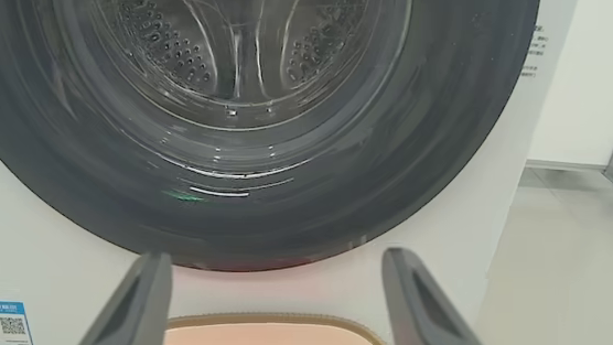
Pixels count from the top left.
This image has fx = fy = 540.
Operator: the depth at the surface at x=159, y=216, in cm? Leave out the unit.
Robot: 50.9
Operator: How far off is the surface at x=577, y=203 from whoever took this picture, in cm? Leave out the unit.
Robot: 131.5
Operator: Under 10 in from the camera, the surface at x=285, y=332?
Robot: no
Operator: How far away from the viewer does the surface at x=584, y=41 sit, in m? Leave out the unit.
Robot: 1.163
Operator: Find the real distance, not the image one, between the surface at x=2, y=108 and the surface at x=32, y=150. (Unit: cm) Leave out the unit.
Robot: 4.3
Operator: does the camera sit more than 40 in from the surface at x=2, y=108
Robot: no
